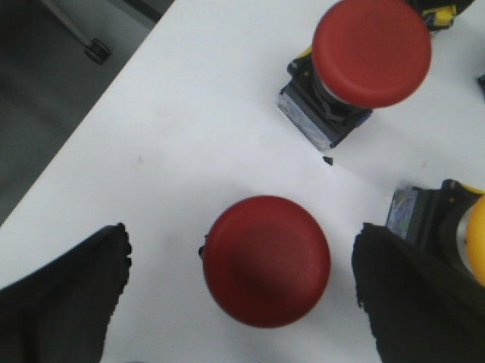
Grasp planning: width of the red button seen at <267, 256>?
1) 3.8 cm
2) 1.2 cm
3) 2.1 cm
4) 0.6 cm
1) 3.8 cm
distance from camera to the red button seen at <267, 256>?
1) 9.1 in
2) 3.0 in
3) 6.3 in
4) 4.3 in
4) 4.3 in
